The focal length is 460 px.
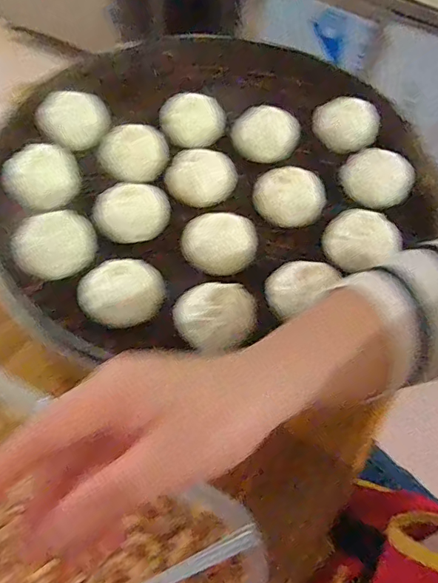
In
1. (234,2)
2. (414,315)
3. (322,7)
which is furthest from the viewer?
(234,2)

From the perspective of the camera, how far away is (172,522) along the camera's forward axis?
0.308 meters

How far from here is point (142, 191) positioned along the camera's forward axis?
47.9 cm

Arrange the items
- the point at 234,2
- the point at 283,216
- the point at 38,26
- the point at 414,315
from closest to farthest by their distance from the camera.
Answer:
the point at 414,315, the point at 283,216, the point at 234,2, the point at 38,26

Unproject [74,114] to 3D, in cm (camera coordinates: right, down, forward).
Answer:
(-16.5, -20.3, 52.4)

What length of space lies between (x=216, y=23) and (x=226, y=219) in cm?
177.7

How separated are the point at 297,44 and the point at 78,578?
5.894ft

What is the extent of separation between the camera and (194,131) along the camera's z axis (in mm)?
549

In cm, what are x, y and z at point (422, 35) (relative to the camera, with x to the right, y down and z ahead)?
(64.2, -80.8, 143.5)

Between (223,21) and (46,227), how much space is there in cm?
179.4

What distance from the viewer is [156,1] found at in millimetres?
1887

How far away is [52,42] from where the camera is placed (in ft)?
7.766

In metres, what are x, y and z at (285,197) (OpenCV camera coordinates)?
(0.072, -0.101, 0.491)

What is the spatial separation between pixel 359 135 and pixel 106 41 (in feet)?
7.084

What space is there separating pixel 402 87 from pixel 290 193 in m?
1.404

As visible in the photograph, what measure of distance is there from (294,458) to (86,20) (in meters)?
2.429

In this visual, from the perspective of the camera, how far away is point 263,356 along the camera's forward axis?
0.244 metres

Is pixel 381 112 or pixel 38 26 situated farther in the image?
pixel 38 26

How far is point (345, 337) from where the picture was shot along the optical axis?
10.40 inches

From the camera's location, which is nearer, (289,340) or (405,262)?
(289,340)

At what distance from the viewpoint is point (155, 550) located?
0.305 meters

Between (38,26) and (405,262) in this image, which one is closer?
(405,262)

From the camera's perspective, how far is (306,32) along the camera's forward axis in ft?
5.333
